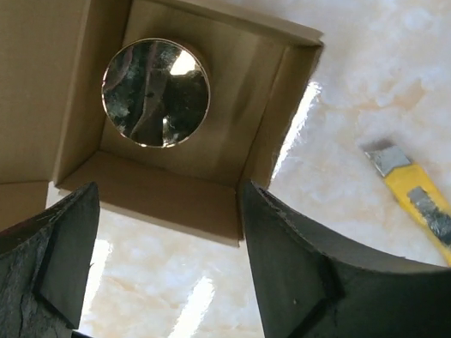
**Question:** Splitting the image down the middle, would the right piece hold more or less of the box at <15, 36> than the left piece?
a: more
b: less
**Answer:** b: less

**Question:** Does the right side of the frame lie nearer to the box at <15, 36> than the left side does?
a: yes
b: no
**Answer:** b: no

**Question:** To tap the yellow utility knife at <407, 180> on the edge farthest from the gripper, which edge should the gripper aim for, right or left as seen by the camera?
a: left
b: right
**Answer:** b: right

